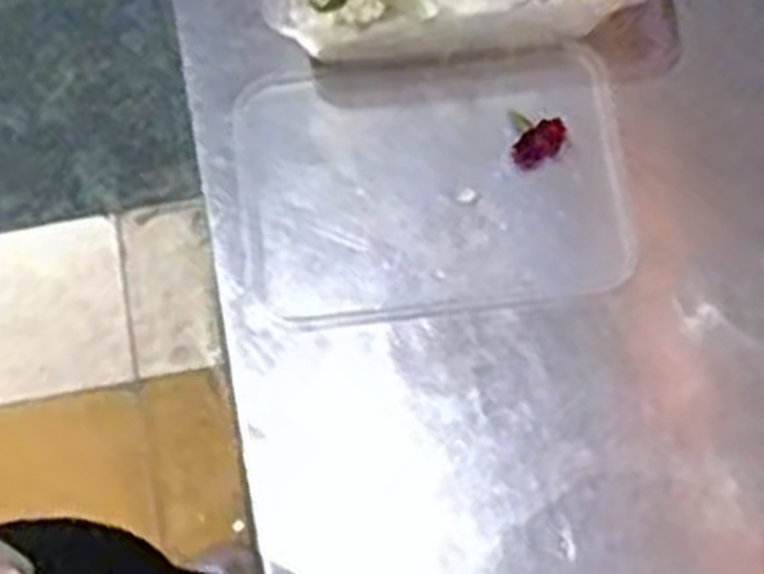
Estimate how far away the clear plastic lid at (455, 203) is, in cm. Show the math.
Edges: (240, 205), (621, 166)
Real size ≈ 17.8 cm
Size in pixels = sqrt((621 - 240)^2 + (205 - 166)^2) = 383 px
Focal length ≈ 1260 px
Distance from the camera = focal length * real size / size in pixels = 1260 * 17.8 / 383 = 58.6 cm
